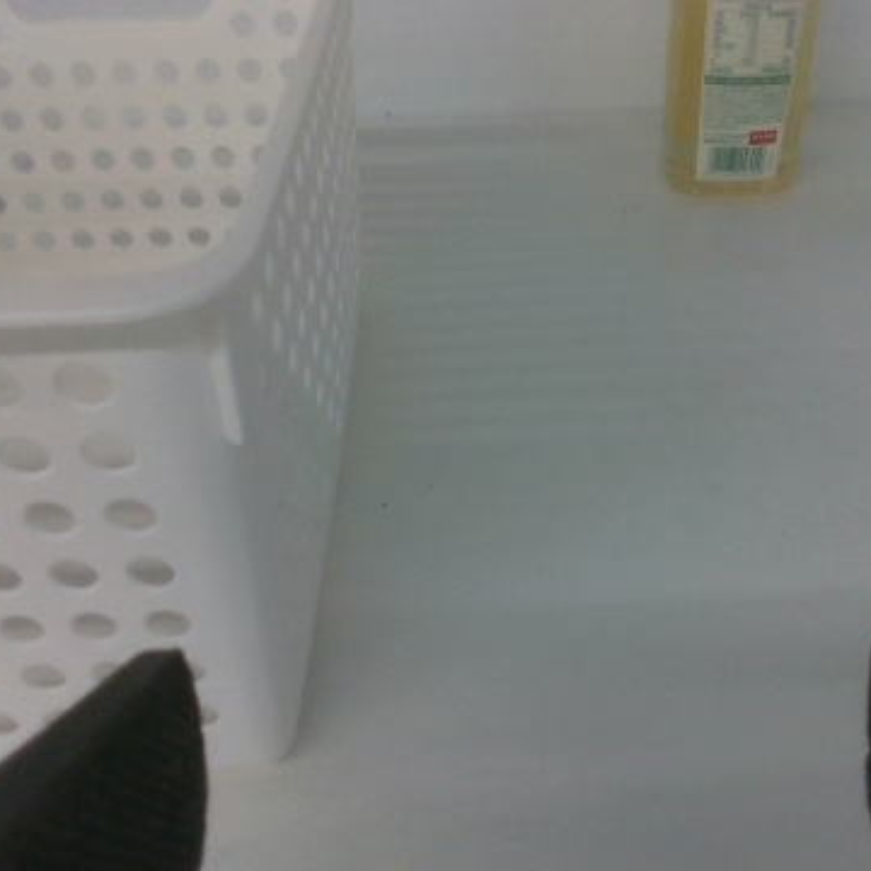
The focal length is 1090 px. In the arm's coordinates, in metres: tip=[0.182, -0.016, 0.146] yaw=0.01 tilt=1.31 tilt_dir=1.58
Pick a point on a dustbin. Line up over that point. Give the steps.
Dustbin: at (102, 315)
Going straight down, the gripper lands: below the image
Gap right in the image ~ -0.069 m
Gap up in the image ~ 0.076 m
Image right, in the arm's axes = (cos(yaw), sin(yaw)) = (cos(0.01), sin(0.01)) = (1.000, 0.010)
Image up, in the arm's axes = (-sin(yaw), cos(yaw)) = (-0.010, 1.000)
Move = gap right * image right + gap up * image up = -0.069 * (1.000, 0.010) + 0.076 * (-0.010, 1.000) = (-0.070, 0.075) m
New position = tip + move = (0.182, -0.016) + (-0.070, 0.075) = (0.112, 0.059) m
Distance to move = sqrt((-0.070)**2 + 0.075**2) = 0.103 m
Lined up before moving (within 0.02 m)? 0.103 >= 0.02, so no
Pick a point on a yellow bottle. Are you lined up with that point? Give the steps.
Yellow bottle: at (741, 110)
Going straight down, the gripper lands: below the image
Gap right in the image ~ 0.100 m
Gap up in the image ~ 0.400 m
Image right, in the arm's axes = (cos(yaw), sin(yaw)) = (cos(0.01), sin(0.01)) = (1.000, 0.010)
Image up, in the arm's axes = (-sin(yaw), cos(yaw)) = (-0.010, 1.000)
Move = gap right * image right + gap up * image up = 0.100 * (1.000, 0.010) + 0.400 * (-0.010, 1.000) = (0.096, 0.401) m
New position = tip + move = (0.182, -0.016) + (0.096, 0.401) = (0.278, 0.385) m
Distance to move = sqrt(0.096**2 + 0.401**2) = 0.412 m
Lined up (within 0.02 m)? 0.412 >= 0.02, so no
